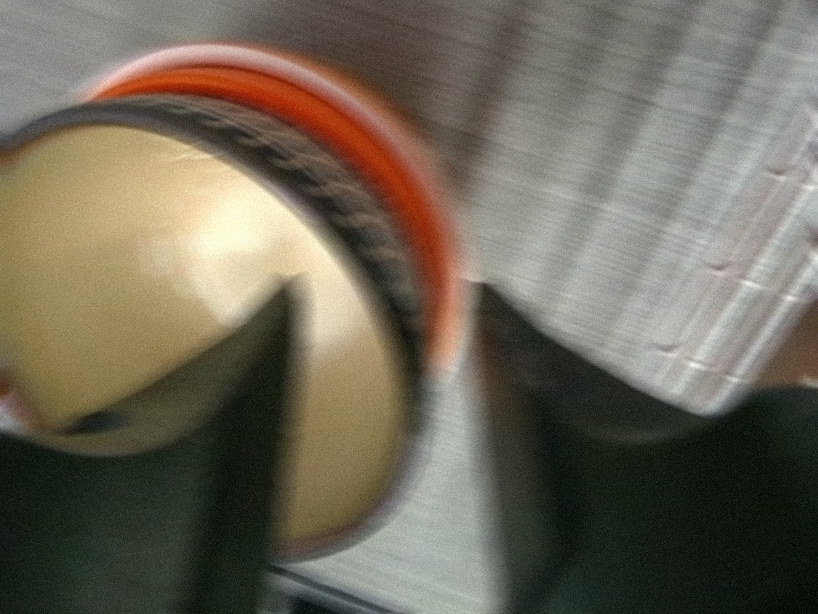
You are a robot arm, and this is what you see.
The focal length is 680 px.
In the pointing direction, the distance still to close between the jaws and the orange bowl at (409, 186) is 1.7cm.
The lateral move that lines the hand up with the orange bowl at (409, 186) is 0.4cm right.
